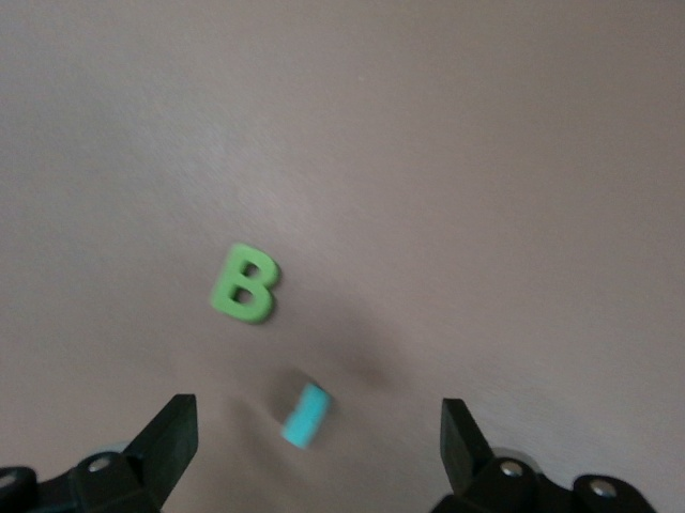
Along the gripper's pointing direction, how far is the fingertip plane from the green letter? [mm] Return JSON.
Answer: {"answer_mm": 26}
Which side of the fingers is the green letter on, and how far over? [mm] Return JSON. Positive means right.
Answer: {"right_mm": -40}
